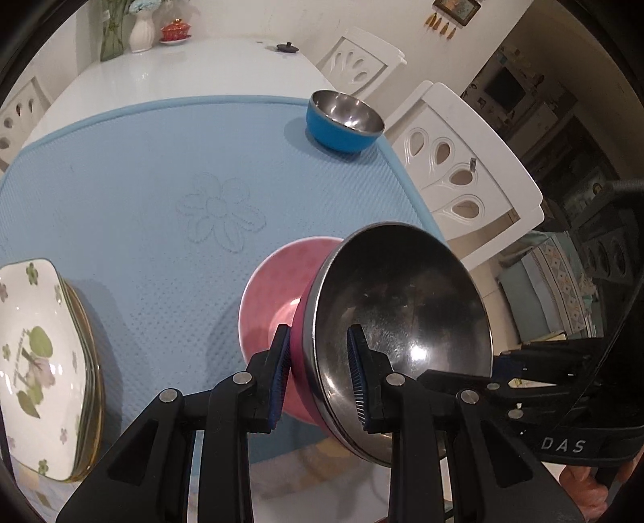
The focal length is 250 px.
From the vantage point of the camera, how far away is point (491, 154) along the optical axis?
1.060 feet

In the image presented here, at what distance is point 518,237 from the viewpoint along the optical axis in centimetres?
31.5

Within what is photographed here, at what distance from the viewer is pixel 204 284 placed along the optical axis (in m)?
0.202

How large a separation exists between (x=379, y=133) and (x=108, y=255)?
0.362m

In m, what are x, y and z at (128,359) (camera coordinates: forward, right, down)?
(0.150, -0.159, 0.075)

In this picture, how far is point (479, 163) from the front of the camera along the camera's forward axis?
0.347 m

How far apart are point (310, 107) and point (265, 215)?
0.572 ft

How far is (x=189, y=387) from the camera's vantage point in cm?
16.1

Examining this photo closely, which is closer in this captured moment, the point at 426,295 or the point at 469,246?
the point at 426,295

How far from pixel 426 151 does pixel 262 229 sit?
382 millimetres

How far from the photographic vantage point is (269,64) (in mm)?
481

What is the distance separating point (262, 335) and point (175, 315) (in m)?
0.082

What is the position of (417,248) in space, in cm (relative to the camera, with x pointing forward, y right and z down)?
(14.3, 6.0, -1.3)

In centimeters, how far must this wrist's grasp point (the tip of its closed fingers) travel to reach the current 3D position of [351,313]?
2.8

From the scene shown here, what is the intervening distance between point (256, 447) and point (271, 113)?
1.447ft

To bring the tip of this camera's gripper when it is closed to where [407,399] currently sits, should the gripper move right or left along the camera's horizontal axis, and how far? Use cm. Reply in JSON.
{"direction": "right", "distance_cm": 2.8}

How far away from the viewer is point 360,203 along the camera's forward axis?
0.308 meters

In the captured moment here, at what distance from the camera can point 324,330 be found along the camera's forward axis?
0.137 m

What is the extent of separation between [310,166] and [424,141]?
0.283 metres

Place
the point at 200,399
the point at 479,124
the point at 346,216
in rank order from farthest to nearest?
1. the point at 479,124
2. the point at 346,216
3. the point at 200,399

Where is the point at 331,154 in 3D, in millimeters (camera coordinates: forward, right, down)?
(336, 18, -168)

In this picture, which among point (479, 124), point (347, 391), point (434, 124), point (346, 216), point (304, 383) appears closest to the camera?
point (304, 383)

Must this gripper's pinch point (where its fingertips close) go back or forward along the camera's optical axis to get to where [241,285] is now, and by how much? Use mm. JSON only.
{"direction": "forward", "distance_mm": 84}

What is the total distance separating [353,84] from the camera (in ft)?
1.882

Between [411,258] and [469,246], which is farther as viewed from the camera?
[469,246]

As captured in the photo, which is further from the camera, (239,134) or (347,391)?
(239,134)

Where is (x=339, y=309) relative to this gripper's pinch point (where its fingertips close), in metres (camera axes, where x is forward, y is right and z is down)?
(0.012, 0.012, -0.011)
